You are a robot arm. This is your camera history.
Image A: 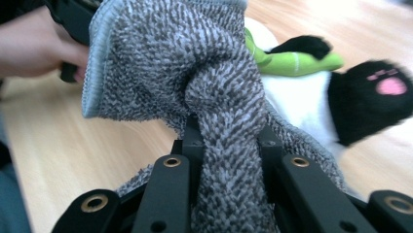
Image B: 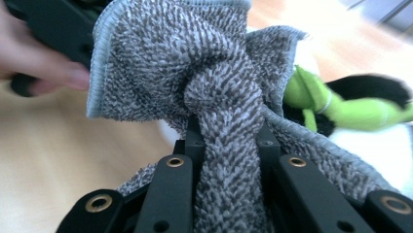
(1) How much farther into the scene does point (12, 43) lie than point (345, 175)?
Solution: Looks like 0.057 metres.
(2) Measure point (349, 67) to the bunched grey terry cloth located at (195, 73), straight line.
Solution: Straight line: 0.299 metres.
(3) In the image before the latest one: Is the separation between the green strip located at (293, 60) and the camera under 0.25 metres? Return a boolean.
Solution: True
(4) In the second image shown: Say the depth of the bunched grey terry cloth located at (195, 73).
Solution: About 0.084 metres.
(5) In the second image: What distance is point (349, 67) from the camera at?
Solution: 0.295 metres.
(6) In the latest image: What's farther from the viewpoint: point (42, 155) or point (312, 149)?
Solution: Farther: point (42, 155)
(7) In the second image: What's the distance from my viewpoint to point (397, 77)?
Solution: Roughly 0.290 metres from the viewpoint.
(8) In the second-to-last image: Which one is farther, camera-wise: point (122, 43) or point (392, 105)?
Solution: Point (392, 105) is the farther one.
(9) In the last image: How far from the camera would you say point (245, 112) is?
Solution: Roughly 0.080 metres from the viewpoint.
